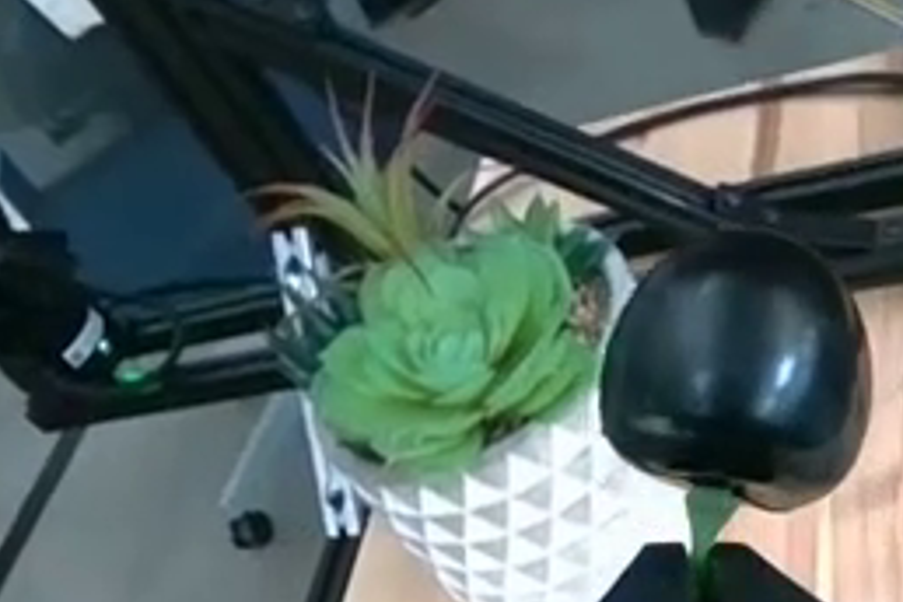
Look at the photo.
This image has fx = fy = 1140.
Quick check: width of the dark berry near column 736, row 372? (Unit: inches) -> roughly 1.0 in
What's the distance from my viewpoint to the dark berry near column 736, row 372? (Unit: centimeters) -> roughly 10.5 cm
